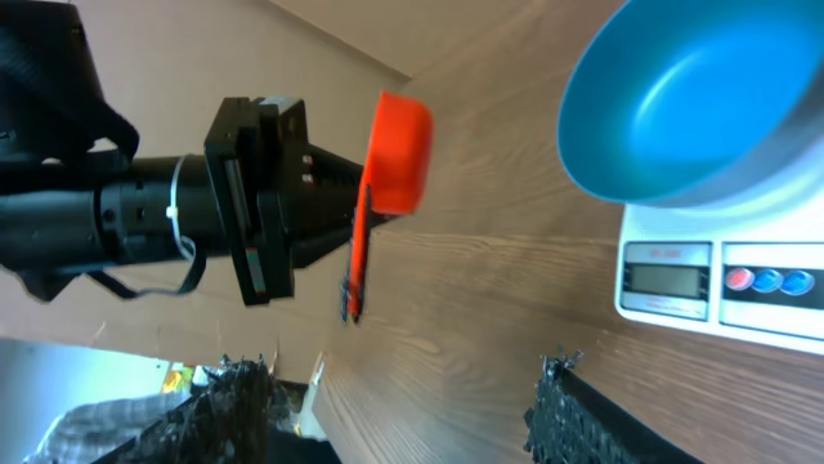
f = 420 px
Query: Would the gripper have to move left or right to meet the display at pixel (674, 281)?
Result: right
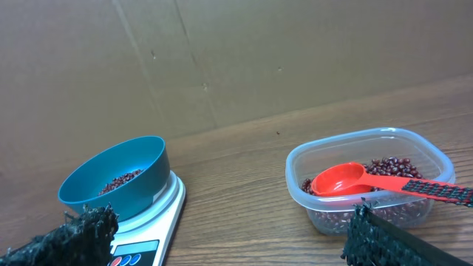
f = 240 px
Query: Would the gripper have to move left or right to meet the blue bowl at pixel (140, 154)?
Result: left
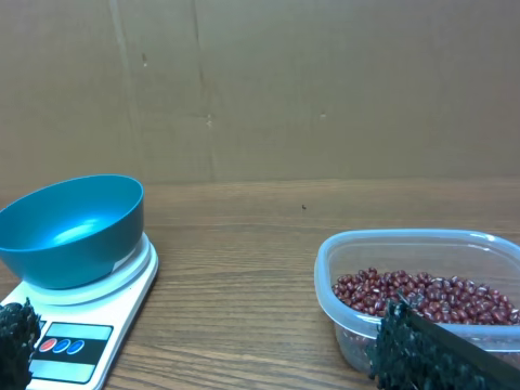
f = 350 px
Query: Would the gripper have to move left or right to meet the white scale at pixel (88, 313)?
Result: left
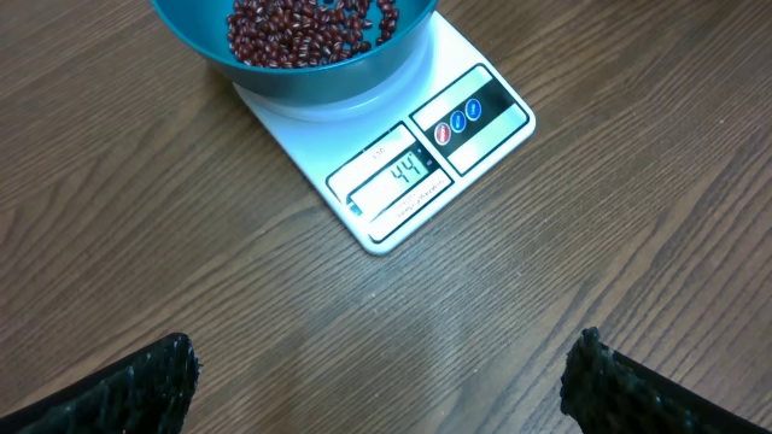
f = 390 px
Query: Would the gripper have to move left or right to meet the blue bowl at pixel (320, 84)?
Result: left
